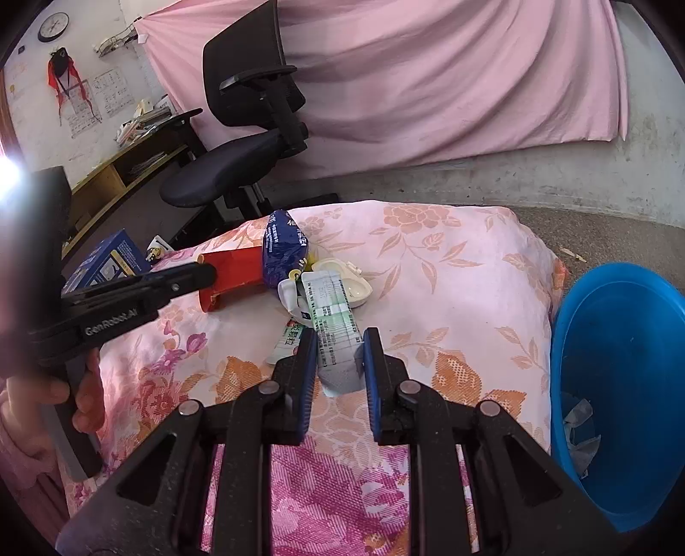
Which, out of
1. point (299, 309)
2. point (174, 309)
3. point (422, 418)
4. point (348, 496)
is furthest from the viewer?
point (174, 309)

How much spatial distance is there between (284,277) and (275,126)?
36.66 inches

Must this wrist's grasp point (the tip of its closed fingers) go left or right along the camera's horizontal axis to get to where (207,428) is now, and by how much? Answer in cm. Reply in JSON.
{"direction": "left", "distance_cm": 4.0}

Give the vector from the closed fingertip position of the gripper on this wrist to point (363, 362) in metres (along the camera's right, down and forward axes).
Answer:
(0.010, 0.002, -0.022)

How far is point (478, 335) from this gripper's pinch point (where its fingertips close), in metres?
0.086

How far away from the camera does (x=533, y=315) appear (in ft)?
0.459

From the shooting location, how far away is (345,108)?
2.674 feet

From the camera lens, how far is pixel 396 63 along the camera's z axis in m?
0.648

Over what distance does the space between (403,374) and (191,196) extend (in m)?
0.687

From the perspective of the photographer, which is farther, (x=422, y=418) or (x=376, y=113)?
(x=376, y=113)

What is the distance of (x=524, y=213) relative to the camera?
0.890 meters

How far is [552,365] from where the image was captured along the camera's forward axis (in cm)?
13.5

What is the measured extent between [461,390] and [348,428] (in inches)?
2.47

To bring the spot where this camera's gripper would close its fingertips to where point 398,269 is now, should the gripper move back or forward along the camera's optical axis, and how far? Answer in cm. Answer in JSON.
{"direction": "forward", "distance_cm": 7.9}

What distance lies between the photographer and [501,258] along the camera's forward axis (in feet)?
0.584

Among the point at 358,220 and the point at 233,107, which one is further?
the point at 233,107

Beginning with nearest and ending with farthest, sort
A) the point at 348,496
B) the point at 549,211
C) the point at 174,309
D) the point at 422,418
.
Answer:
the point at 422,418 < the point at 348,496 < the point at 174,309 < the point at 549,211

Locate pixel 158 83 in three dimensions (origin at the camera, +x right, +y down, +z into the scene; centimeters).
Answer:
(-94.2, -99.5, 86.0)

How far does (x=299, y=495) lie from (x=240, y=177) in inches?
25.42

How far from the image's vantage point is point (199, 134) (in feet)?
2.934

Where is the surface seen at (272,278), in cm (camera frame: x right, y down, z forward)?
(-5.2, 0.5, 20.5)

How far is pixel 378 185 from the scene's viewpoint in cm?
110.6

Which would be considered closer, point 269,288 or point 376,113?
point 269,288

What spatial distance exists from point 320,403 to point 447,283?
0.399 feet

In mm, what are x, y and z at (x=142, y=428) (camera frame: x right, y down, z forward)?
(-143, 115, 127)

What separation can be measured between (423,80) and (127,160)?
3.700 ft

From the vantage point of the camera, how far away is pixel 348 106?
0.805 m
